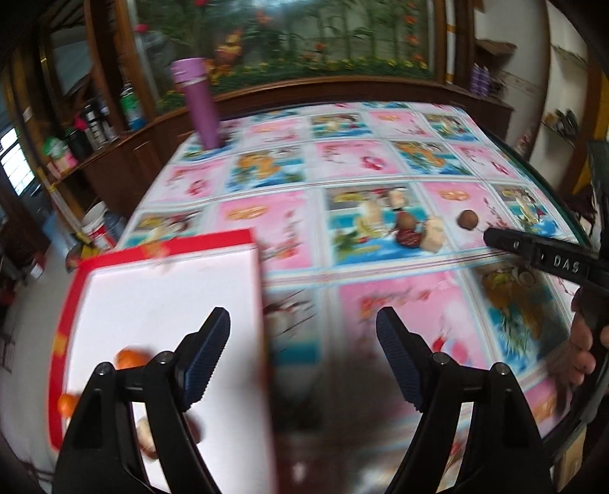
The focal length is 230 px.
Estimate the camera's range to pixel (396, 407). Give it in centimetres. Answer in JSON. -> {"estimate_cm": 13.2}
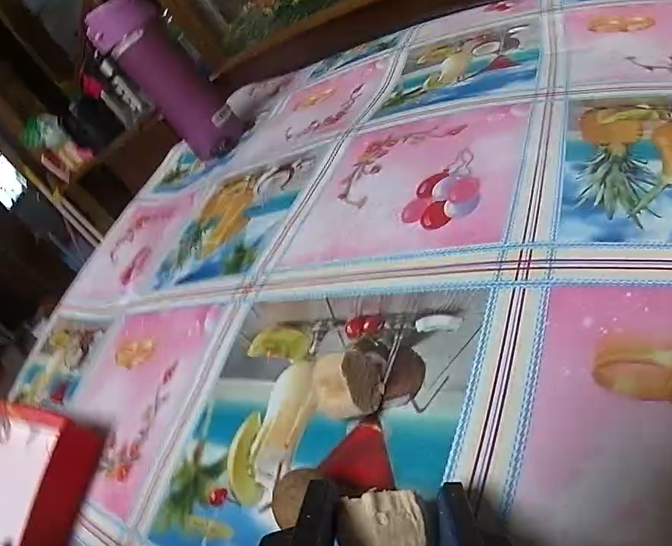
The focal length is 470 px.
Estimate the camera's range to pixel (261, 349). Give it in centimetres. Answer in JSON. -> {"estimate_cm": 20.5}
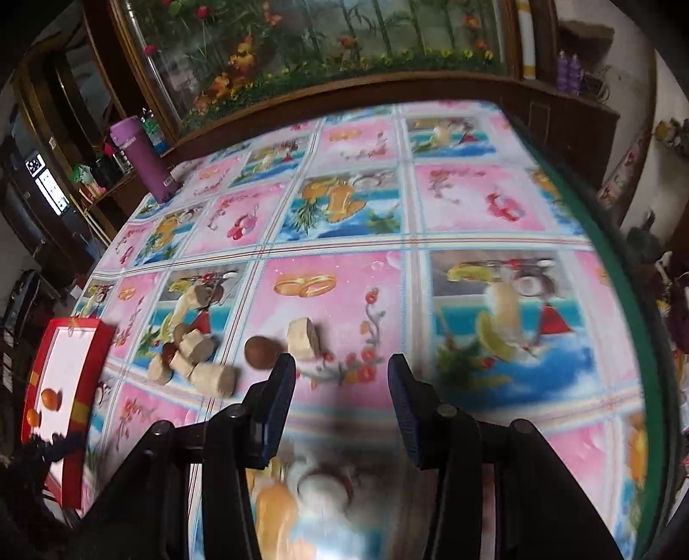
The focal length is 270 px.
Estimate the camera's range to pixel (494, 375). Give it in centimetres. Answer in JSON. -> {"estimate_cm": 13.6}
